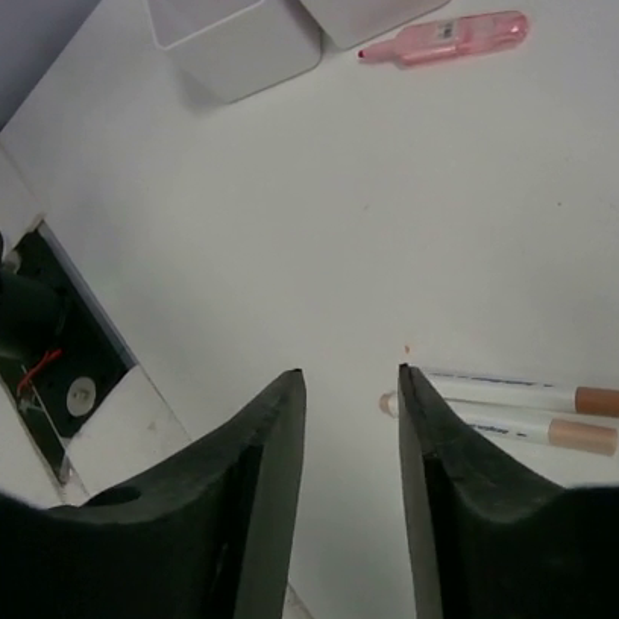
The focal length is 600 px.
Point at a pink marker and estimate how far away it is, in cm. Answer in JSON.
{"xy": [492, 32], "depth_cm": 36.8}
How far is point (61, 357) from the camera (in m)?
0.470
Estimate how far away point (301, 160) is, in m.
0.422
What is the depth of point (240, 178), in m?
0.444
